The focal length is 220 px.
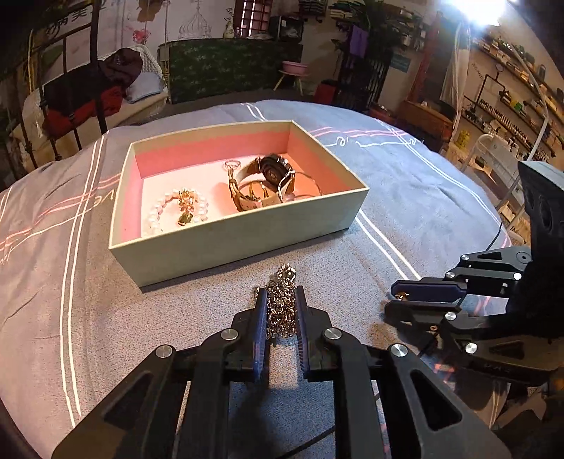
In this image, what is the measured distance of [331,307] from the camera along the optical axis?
148 millimetres

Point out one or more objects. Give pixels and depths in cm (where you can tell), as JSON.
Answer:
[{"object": "wristwatch", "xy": [264, 180], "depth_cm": 23.8}, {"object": "grey bedspread", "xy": [405, 197], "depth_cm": 25.6}, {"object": "bright lamp", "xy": [479, 7]}, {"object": "pearl bracelet", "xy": [179, 211]}, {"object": "pale green box", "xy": [246, 243], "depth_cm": 15.2}, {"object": "thin bangle", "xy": [306, 184]}]

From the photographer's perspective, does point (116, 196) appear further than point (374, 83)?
No

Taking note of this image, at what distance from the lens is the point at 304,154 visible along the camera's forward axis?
0.803 ft

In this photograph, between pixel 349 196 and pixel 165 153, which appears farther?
pixel 165 153

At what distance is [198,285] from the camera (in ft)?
0.475

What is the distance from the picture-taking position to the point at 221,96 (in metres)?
2.024

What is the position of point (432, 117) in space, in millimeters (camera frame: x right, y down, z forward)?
(1313, -1045, 1323)

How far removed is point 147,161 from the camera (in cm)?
20.2

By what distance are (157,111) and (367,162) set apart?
4.591 ft

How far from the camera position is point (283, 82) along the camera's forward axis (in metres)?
2.397

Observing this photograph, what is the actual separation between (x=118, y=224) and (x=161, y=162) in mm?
124

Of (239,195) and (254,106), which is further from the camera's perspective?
(254,106)

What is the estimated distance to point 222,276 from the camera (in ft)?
0.505

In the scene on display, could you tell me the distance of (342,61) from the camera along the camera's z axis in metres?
1.287

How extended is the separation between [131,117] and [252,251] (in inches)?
54.59

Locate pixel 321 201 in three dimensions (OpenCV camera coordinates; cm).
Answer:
(2.9, -2.7, 15.5)

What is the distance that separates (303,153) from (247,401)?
0.819ft
